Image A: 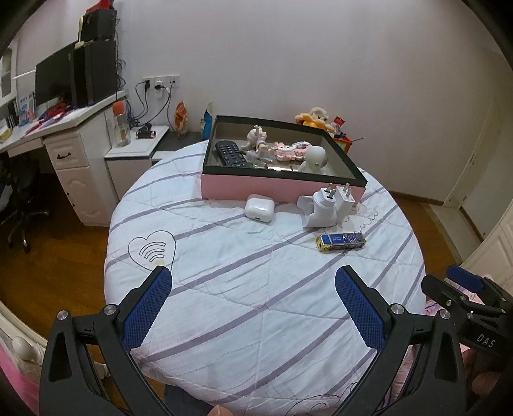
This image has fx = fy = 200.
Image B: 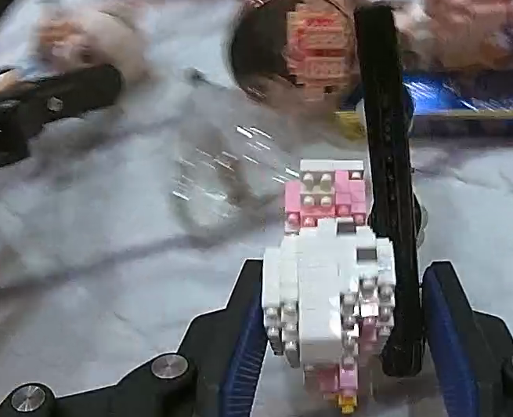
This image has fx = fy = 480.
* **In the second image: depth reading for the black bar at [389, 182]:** 4.3 inches
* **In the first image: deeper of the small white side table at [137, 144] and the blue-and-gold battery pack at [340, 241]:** The small white side table
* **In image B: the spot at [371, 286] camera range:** 3.9 inches
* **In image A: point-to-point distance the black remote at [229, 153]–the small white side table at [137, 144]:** 34.2 inches
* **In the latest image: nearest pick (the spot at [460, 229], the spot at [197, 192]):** The spot at [460, 229]
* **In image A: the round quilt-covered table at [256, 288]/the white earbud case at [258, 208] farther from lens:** The white earbud case
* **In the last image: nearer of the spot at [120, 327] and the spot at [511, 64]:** The spot at [511, 64]
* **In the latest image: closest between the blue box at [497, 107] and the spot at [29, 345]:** The blue box at [497, 107]
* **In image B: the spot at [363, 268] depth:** 3.9 inches
